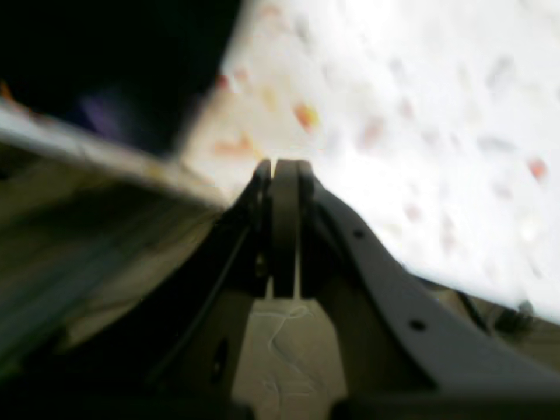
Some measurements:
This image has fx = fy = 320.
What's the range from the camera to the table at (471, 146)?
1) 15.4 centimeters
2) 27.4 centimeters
1
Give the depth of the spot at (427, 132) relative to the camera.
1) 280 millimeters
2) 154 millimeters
2
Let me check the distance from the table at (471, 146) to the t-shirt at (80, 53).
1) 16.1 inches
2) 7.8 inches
2
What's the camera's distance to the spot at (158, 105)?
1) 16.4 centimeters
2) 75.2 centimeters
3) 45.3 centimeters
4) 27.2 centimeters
1
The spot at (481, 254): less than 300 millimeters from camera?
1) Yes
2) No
1
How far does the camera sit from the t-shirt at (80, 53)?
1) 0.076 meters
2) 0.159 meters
2
